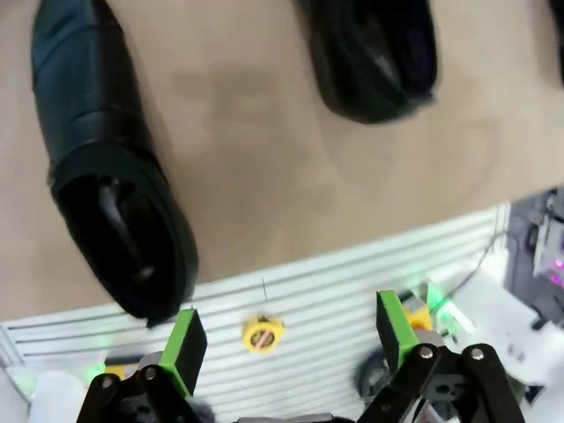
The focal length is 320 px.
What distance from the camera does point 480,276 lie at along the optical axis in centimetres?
55.0

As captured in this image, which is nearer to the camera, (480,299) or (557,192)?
(480,299)

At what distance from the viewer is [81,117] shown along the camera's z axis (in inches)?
6.23

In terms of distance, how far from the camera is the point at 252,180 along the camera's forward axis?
0.274m

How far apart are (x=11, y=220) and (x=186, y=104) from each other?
0.200 m

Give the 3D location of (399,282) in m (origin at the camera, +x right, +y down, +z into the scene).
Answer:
(0.206, 0.118, 0.540)

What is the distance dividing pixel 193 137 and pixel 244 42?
0.291ft

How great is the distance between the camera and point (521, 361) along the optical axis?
388 mm

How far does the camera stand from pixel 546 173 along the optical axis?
1.259 feet

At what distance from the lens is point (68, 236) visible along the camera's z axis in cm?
24.4

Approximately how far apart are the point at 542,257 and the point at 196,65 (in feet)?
9.001

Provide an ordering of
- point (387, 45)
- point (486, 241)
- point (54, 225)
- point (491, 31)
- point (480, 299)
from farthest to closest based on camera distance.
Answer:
point (486, 241)
point (480, 299)
point (491, 31)
point (54, 225)
point (387, 45)

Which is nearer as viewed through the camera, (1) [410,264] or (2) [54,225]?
(2) [54,225]

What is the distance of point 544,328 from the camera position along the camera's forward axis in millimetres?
383

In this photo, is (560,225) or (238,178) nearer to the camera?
(238,178)

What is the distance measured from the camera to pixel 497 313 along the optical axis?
1.551 feet

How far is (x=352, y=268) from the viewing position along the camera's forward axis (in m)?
0.501

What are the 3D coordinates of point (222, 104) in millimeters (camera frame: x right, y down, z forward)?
(-50, -91, 247)

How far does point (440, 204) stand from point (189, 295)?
28.3 cm

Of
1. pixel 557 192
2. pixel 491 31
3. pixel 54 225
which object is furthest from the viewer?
pixel 557 192

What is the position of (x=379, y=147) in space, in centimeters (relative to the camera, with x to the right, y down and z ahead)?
(9.2, -6.6, 29.5)

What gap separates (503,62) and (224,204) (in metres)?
0.376

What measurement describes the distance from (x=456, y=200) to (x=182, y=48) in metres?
0.330
